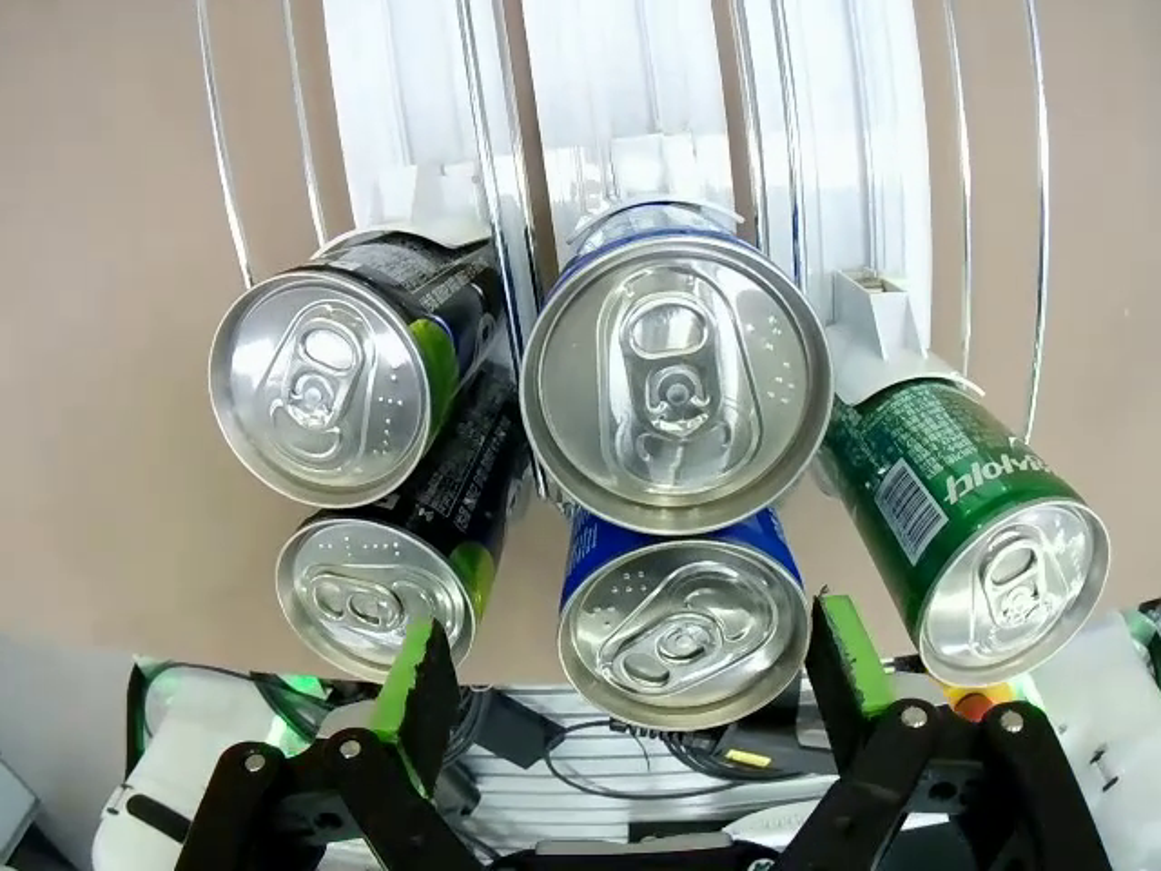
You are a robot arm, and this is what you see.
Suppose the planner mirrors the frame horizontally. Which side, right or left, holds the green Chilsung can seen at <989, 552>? Left.
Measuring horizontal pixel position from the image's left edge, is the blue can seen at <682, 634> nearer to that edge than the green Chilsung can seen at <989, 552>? Yes.
